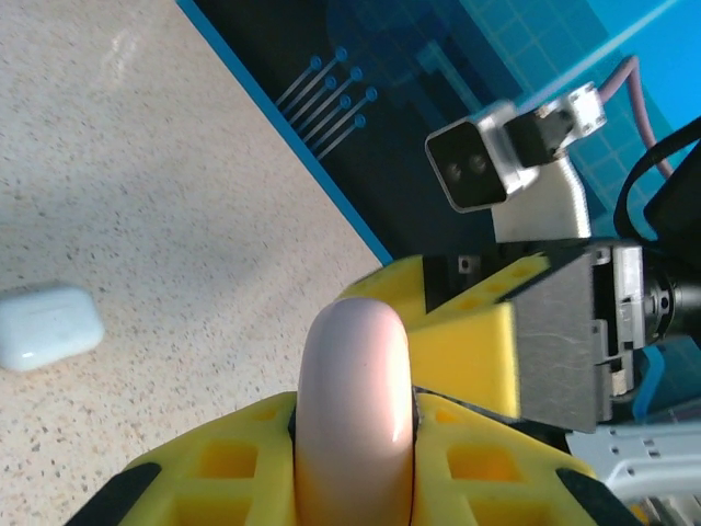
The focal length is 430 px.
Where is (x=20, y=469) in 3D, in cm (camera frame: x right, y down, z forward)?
(-17.3, 10.8, 22.1)

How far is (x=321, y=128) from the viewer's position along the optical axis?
68.4 centimetres

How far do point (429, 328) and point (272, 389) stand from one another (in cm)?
27.3

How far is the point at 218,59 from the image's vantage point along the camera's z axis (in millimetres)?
616

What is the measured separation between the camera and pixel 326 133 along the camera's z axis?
683 mm

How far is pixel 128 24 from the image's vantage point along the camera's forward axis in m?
0.498

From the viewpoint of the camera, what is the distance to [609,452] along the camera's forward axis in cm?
36.9

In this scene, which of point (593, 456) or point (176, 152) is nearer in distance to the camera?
point (593, 456)

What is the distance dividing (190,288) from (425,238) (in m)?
0.420

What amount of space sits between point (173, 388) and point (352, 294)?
0.176 metres

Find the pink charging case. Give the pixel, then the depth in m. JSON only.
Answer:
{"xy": [353, 395], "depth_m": 0.067}

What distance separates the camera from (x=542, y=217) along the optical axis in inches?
7.59

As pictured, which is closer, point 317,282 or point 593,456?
point 593,456

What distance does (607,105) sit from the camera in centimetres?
54.5

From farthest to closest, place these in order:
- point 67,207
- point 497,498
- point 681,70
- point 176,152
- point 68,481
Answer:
point 681,70, point 176,152, point 67,207, point 68,481, point 497,498

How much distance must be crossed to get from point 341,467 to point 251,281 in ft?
1.229

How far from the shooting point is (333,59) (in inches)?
25.19

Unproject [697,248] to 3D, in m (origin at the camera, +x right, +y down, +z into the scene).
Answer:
(0.154, -0.006, 0.188)
